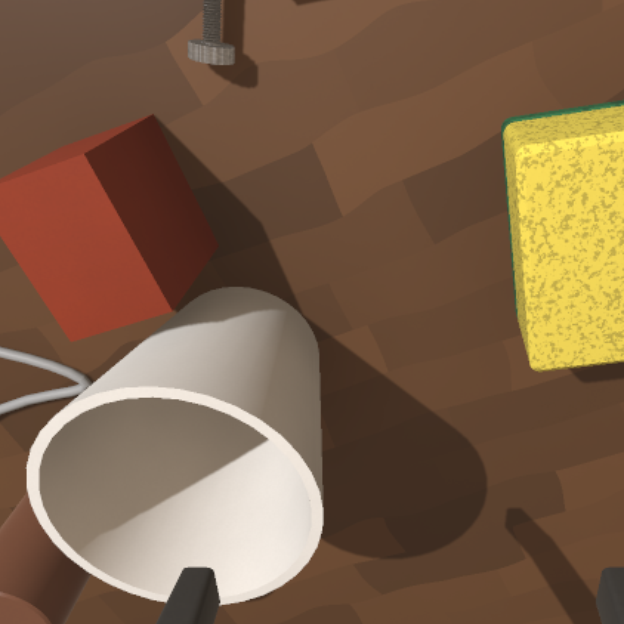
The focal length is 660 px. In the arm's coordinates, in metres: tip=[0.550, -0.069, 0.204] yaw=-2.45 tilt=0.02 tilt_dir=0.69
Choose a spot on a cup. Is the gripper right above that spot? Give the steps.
Cup: at (190, 459)
Where the gripper would land: (413, 307)
Gap right in the image ≈ -0.073 m
Gap up in the image ≈ -0.042 m
Image right, in the arm's axes = (cos(yaw), sin(yaw)) = (cos(-2.45), sin(-2.45)) = (-0.770, -0.638)
Image up, in the arm's axes = (-sin(yaw), cos(yaw)) = (0.638, -0.770)
Move = gap right · image right + gap up · image up = -0.073 · (-0.770, -0.638) + (-0.042) · (0.638, -0.770) = (0.029, 0.079) m
New position = tip + move = (0.550, -0.069) + (0.029, 0.079) = (0.579, 0.010) m
Distance to move = √(0.029² + 0.079²) = 0.084 m
Lined up (within 0.02 m)? 0.084 ≥ 0.02, so no
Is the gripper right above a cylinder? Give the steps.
Cylinder: at (15, 593)
Where the gripper would land: (413, 307)
Gap right in the image ≈ -0.111 m
Gap up in the image ≈ -0.054 m
Image right, in the arm's axes = (cos(yaw), sin(yaw)) = (cos(-2.45), sin(-2.45)) = (-0.770, -0.638)
Image up, in the arm's axes = (-sin(yaw), cos(yaw)) = (0.638, -0.770)
Move = gap right · image right + gap up · image up = -0.111 · (-0.770, -0.638) + (-0.054) · (0.638, -0.770) = (0.051, 0.112) m
New position = tip + move = (0.550, -0.069) + (0.051, 0.112) = (0.601, 0.043) m
Distance to move = √(0.051² + 0.112²) = 0.123 m
Lined up (within 0.02 m)? 0.123 ≥ 0.02, so no
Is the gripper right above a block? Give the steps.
Block: at (104, 228)
Where the gripper would land: (413, 307)
Gap right in the image ≈ -0.075 m
Gap up in the image ≈ 0.044 m
Image right, in the arm's axes = (cos(yaw), sin(yaw)) = (cos(-2.45), sin(-2.45)) = (-0.770, -0.638)
Image up, in the arm's axes = (-sin(yaw), cos(yaw)) = (0.638, -0.770)
Move = gap right · image right + gap up · image up = -0.075 · (-0.770, -0.638) + 0.044 · (0.638, -0.770) = (0.086, 0.014) m
New position = tip + move = (0.550, -0.069) + (0.086, 0.014) = (0.636, -0.055) m
Distance to move = √(0.086² + 0.014²) = 0.087 m
Lined up (within 0.02 m)? 0.087 ≥ 0.02, so no
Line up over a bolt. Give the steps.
Bolt: at (212, 31)
Where the gripper would land: (413, 307)
Gap right in the image ≈ -0.053 m
Gap up in the image ≈ 0.085 m
Image right, in the arm's axes = (cos(yaw), sin(yaw)) = (cos(-2.45), sin(-2.45)) = (-0.770, -0.638)
Image up, in the arm's axes = (-sin(yaw), cos(yaw)) = (0.638, -0.770)
Move = gap right · image right + gap up · image up = -0.053 · (-0.770, -0.638) + 0.085 · (0.638, -0.770) = (0.095, -0.032) m
New position = tip + move = (0.550, -0.069) + (0.095, -0.032) = (0.645, -0.101) m
Distance to move = √(0.095² + (-0.032)²) = 0.100 m
Lined up to begin with (within 0.02 m)? 0.100 ≥ 0.02, so no
